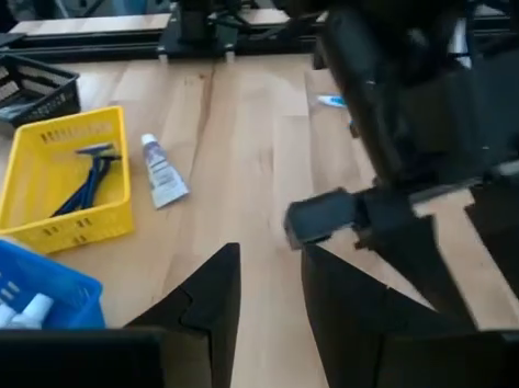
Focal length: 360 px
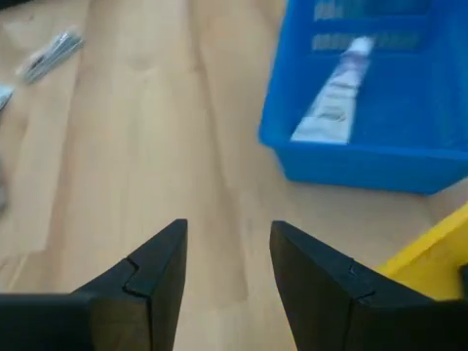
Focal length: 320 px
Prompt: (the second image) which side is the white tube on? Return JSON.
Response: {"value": "right"}

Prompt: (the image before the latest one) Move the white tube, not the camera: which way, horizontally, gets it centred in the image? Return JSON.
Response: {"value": "right"}

